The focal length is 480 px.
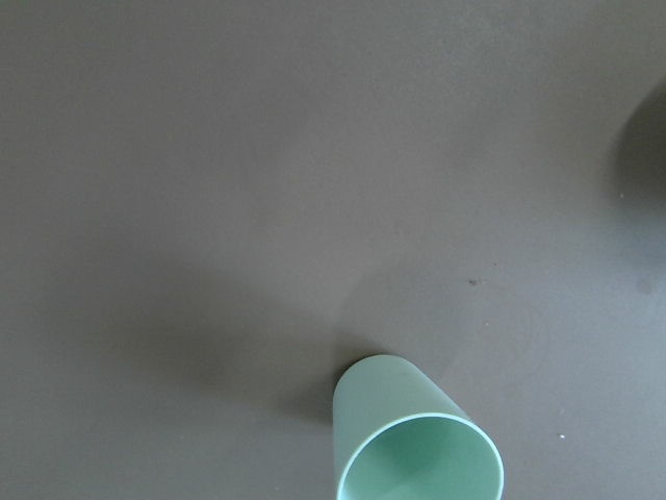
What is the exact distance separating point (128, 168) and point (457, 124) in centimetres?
17.3

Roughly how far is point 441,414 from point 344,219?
0.367 feet

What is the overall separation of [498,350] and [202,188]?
198mm

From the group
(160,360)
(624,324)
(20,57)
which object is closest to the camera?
(20,57)

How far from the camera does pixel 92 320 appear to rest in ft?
0.84

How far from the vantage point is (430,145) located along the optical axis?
26.1 centimetres

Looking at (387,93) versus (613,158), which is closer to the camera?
(387,93)

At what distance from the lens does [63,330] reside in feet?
0.84

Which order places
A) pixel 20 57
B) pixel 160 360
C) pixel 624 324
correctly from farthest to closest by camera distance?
pixel 624 324 → pixel 160 360 → pixel 20 57

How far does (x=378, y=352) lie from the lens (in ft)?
0.93

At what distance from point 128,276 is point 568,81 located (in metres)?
0.26

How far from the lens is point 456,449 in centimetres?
25.0

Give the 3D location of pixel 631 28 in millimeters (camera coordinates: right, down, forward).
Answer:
(162, -120, 262)

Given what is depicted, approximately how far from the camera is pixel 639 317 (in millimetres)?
303

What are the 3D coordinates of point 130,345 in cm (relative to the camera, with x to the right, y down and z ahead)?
(-11.1, 5.3, 26.2)

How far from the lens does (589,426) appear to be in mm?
316

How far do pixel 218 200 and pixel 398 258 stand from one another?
0.10 metres

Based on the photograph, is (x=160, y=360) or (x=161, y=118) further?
(x=160, y=360)

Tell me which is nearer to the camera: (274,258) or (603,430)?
(274,258)

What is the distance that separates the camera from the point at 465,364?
293mm

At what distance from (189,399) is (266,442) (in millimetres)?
53

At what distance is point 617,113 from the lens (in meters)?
0.27

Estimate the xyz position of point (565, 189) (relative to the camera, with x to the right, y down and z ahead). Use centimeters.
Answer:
(13.3, -3.4, 27.7)
